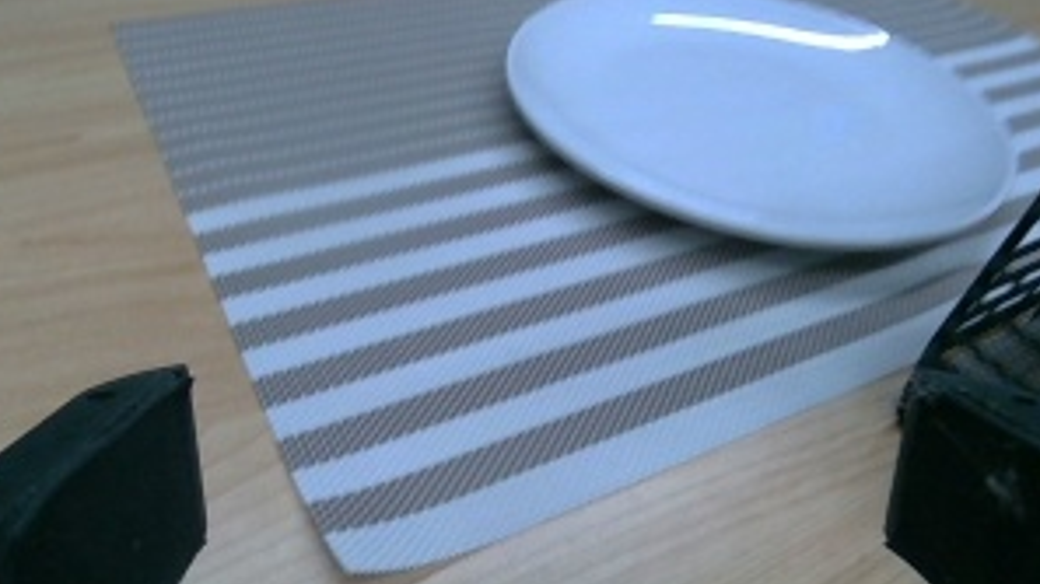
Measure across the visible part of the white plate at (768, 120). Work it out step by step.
Actual span: about 19.5 cm
Opposite edges: (508, 53), (1011, 178)
Apparent span = sqrt((1011 - 508)^2 + (178 - 53)^2) = 518 px
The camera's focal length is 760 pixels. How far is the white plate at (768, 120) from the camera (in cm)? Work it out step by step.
Depth = focal length * actual span / apparent span = 760 * 19.5 / 518 = 28.6 cm
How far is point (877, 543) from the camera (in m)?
0.187
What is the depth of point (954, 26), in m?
0.417
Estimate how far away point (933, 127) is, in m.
0.316
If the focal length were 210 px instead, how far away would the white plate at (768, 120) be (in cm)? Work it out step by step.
Depth = focal length * actual span / apparent span = 210 * 19.5 / 518 = 7.9 cm
